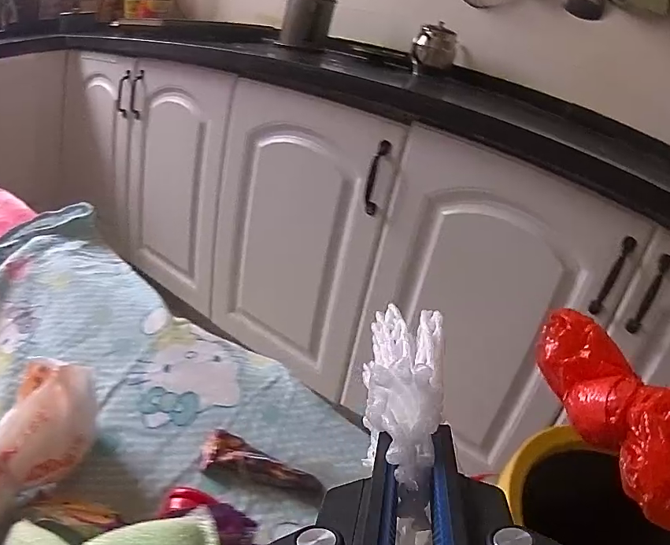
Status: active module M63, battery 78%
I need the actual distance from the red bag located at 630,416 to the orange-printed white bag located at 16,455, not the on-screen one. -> 0.317 metres
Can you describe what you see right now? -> My gripper is holding a bunched-up white plastic item in a kitchen with white cupboards and a black countertop, with a light blue patterned cloth scattered with wrappers on the left and a red plastic bag by a yellow-rimmed container on the right.
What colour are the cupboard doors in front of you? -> The cupboard doors are white.
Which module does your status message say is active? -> Module M63.
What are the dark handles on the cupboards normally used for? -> They are used for pulling the cupboard doors open and shut.
